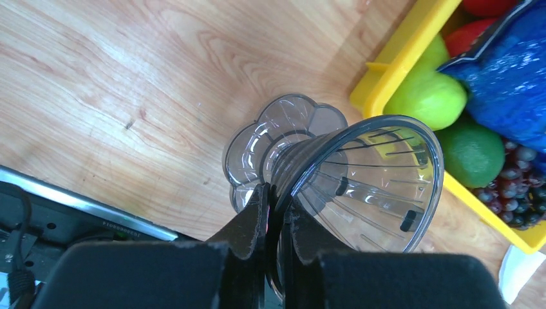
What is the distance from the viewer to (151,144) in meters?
0.24

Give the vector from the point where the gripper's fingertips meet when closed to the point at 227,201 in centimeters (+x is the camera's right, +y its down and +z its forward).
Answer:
(-4.9, 2.7, 12.9)

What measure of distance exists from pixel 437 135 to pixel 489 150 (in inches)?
1.89

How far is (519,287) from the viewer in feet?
1.74

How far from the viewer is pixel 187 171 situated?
256mm

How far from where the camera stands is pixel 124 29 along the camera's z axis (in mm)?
203

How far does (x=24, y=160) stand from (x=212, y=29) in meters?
0.18

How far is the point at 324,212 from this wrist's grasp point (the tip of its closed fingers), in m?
0.04

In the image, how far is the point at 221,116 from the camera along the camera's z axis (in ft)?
0.81

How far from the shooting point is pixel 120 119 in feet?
0.73

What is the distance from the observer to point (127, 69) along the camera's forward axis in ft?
0.70

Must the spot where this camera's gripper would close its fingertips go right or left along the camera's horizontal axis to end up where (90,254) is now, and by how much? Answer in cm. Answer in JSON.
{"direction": "left", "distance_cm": 2.1}

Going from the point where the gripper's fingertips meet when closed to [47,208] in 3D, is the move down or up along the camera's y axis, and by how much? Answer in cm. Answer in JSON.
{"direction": "down", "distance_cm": 2.5}

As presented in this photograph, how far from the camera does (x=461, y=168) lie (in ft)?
0.93

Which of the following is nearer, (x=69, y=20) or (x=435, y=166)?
(x=435, y=166)

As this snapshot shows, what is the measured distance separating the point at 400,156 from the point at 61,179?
0.26m

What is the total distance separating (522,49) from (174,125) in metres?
0.27

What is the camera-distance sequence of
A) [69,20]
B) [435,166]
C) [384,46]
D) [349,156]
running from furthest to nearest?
[384,46] > [69,20] > [349,156] > [435,166]

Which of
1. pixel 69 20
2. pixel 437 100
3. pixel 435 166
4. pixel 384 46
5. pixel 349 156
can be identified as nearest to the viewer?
pixel 435 166

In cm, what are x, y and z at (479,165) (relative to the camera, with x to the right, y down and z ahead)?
(20.3, 0.9, 27.7)

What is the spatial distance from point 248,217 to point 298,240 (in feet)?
0.08

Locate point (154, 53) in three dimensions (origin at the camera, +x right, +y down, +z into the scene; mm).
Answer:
(-96, -81, 214)

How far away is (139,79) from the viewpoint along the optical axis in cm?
21.8

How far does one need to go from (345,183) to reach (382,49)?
163 mm

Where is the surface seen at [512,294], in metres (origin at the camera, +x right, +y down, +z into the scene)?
(0.447, 0.263, 0.526)

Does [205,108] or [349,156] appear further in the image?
[205,108]

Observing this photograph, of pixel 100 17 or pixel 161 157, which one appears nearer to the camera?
pixel 100 17
